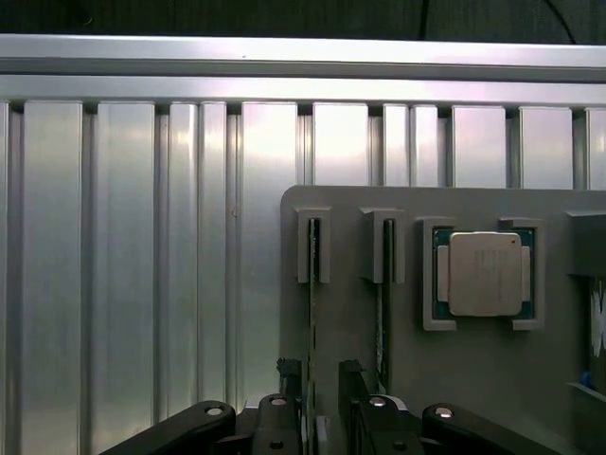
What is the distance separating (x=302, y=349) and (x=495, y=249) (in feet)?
0.370

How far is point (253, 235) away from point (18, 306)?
13.5 centimetres

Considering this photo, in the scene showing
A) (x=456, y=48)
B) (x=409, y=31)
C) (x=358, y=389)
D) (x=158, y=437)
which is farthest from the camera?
(x=409, y=31)

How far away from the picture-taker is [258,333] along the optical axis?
203mm

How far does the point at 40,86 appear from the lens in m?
0.203

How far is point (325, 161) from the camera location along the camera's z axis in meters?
0.208

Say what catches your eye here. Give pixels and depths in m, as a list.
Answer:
- grey holder [360, 204]: 0.202 m
- processor chip [485, 273]: 0.189 m

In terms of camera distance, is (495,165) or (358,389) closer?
(358,389)

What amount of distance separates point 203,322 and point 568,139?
0.234m

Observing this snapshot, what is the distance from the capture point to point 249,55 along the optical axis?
0.209m

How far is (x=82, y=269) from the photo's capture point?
203 mm

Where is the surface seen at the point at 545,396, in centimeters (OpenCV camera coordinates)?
(13.4, 9.1, 20.3)

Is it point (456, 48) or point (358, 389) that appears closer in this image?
point (358, 389)

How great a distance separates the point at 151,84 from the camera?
0.206 metres

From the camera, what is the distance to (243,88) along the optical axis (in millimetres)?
208

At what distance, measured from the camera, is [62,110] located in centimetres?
20.3

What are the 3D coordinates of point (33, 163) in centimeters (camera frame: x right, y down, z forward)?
(-14.8, -3.8, 20.2)

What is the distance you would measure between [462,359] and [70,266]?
21.9cm
